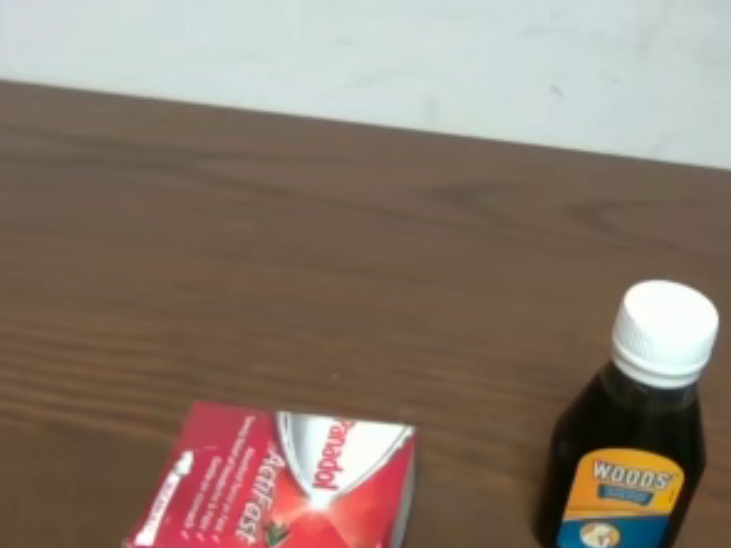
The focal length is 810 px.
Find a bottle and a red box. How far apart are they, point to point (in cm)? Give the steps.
Bottle: pixel (628, 457), depth ≈ 26.3 cm
Red box: pixel (268, 531), depth ≈ 26.1 cm
Difference in the image plane ≈ 11.9 cm
Depth difference = 26.3 - 26.1 = 0.2 cm
Distance = √(difference in the image plane² + depth difference²) = √(11.9² + 0.2²) = 11.9 cm
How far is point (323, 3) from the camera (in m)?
0.56
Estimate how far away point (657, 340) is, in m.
0.24
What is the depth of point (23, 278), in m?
0.41
